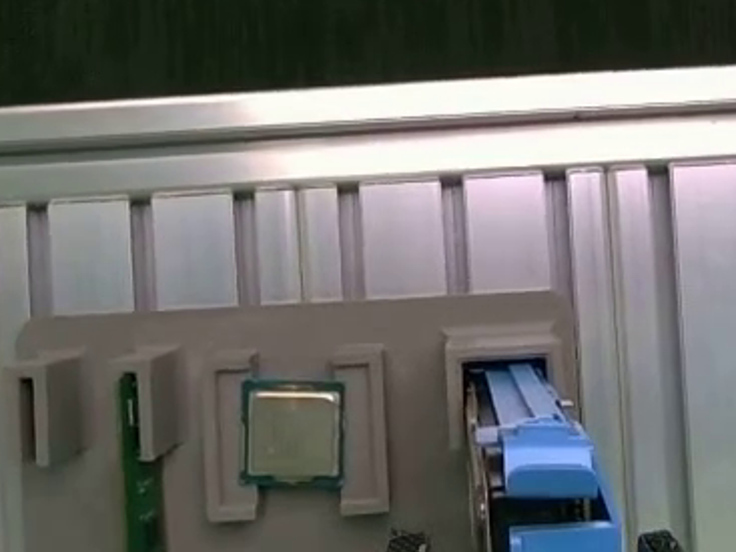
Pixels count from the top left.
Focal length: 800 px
Q: What's the depth of the square processor chip at x=295, y=432 in this frame? Round it. Tell me briefly.
A: Maybe 11 in.
Q: Between the disk at x=544, y=526 and the green memory stick at x=143, y=518, what's closest to the camera? Tell me briefly.
A: Going with the disk.
Q: check: width of the square processor chip at x=295, y=432 < 0.6 in?
A: No.
